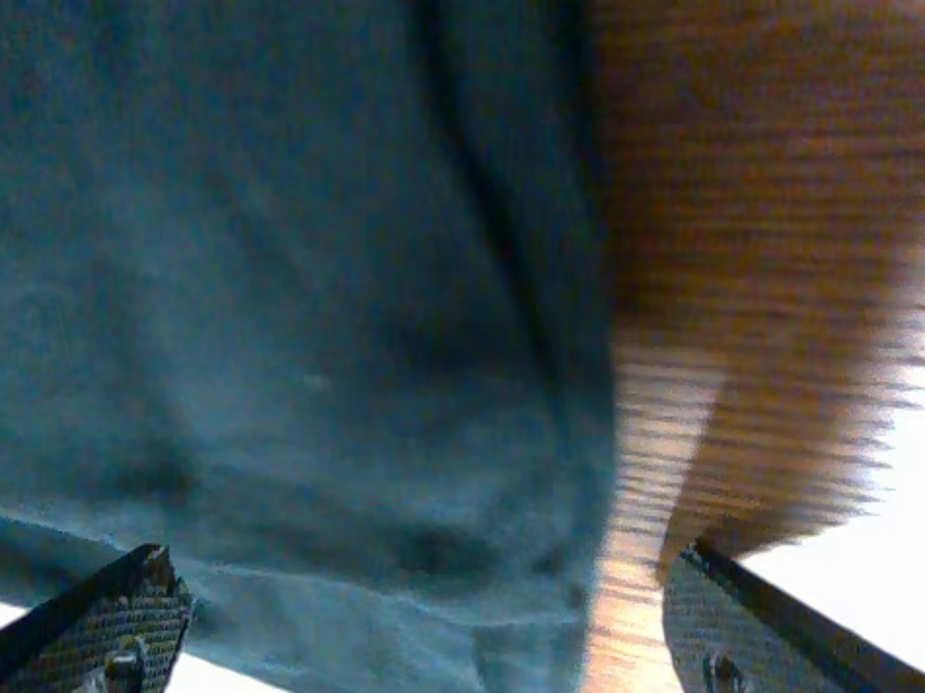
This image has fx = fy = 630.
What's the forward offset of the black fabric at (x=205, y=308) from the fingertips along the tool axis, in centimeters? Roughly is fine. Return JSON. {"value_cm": 2}
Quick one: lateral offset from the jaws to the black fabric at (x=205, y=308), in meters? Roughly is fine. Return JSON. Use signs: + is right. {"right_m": -0.03}
